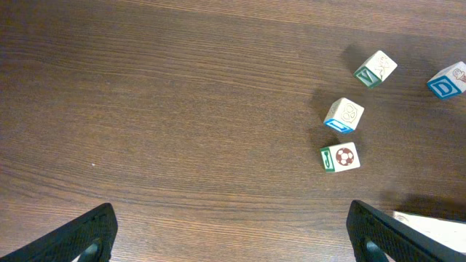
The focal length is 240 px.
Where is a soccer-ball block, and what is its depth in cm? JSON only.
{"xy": [340, 159], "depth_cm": 27.3}
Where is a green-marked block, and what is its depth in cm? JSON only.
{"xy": [365, 75], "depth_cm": 30.5}
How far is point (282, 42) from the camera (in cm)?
33.0
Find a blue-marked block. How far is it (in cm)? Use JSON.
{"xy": [442, 86], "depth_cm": 30.5}
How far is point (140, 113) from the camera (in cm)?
31.0
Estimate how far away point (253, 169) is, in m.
0.30
